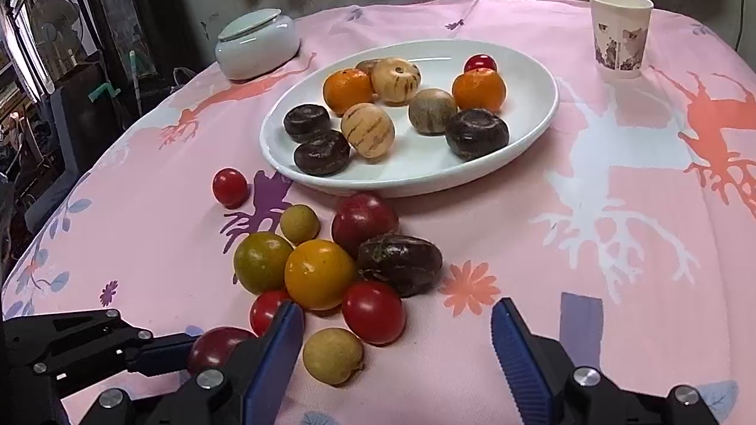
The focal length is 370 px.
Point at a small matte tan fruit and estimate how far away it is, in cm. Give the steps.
Position in the image: (366, 123)
Edge pixels: (348, 109), (389, 149)
Apparent size = √((389 − 348)² + (149 − 109)²) = 57 px
Real size ≈ 4.2 cm
Depth = focal length × real size ÷ apparent size = 370 × 4.2 ÷ 57 = 27.3 cm
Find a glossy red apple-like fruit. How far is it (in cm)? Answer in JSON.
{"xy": [214, 346], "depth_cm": 14.6}
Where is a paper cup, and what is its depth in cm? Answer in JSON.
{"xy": [620, 16], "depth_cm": 26.4}
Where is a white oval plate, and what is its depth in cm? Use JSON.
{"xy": [419, 164], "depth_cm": 26.5}
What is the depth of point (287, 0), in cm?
110.5
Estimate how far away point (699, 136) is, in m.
0.221
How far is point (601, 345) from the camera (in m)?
0.150
